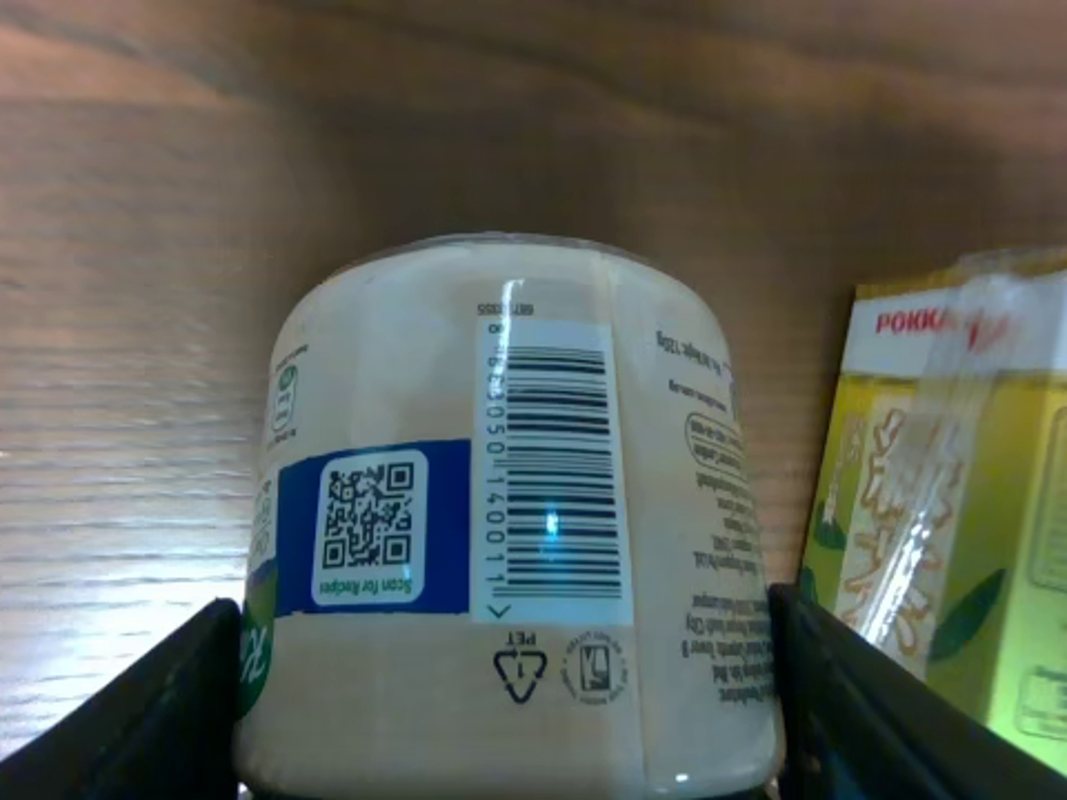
If this image were split down the middle into two tiles, which tile would hold the part of the yellow-green carton near column 1041, row 612, left or right?
[A] left
[B] right
Answer: [B]
If the image were mirrored left to right before planning, on which side, right or left, would the yellow-green carton near column 1041, row 612 appear?
[A] left
[B] right
Answer: [A]
